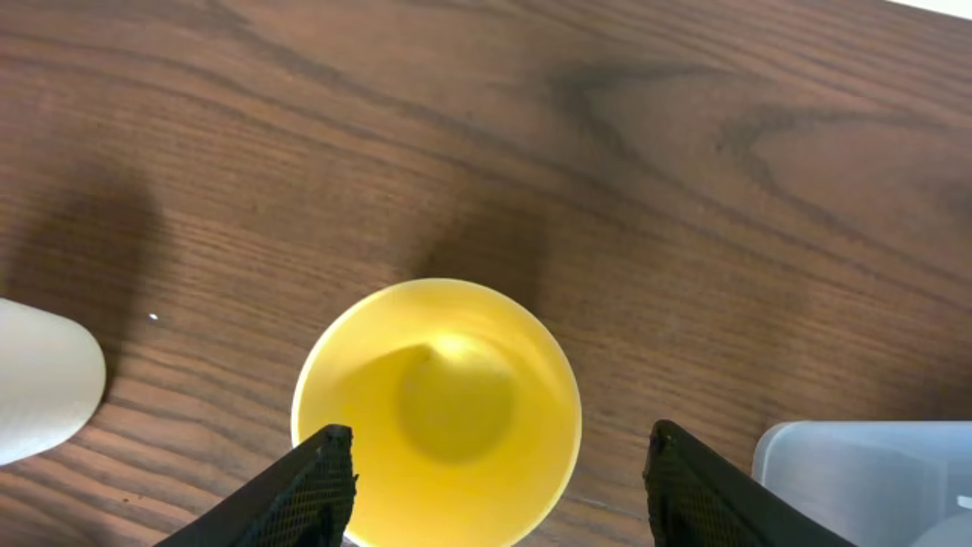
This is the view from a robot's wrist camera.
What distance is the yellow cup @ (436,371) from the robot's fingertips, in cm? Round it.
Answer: 12 cm.
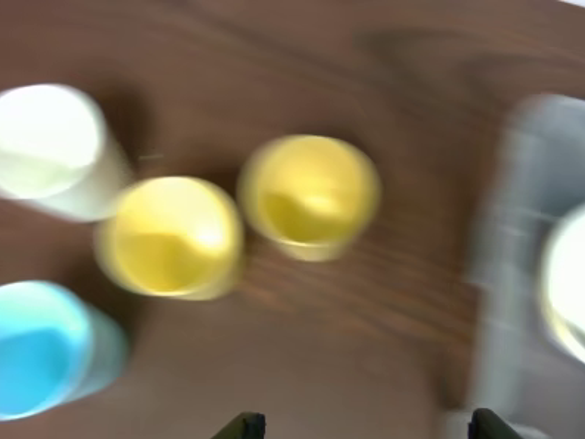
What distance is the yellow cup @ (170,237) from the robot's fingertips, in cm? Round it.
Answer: 30 cm.
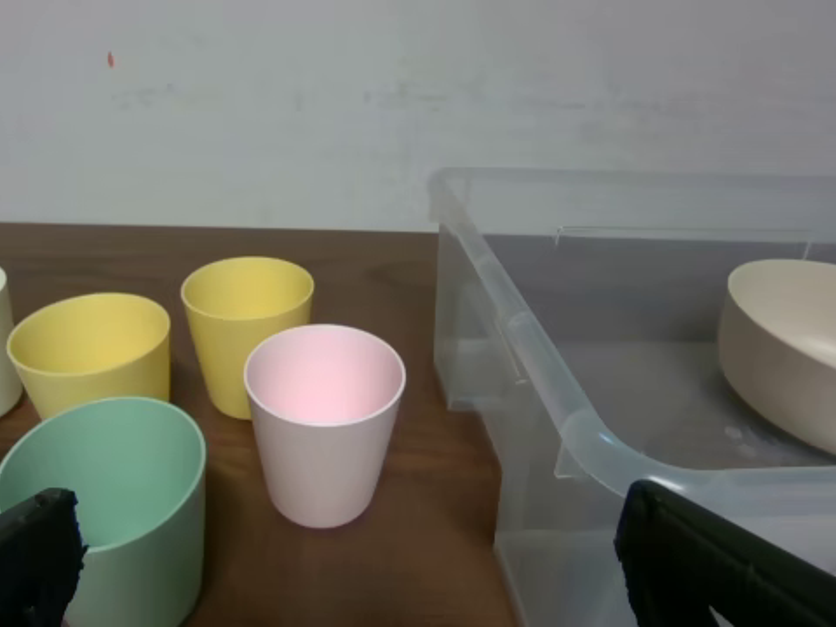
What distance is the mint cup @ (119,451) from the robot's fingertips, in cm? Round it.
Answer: 19 cm.
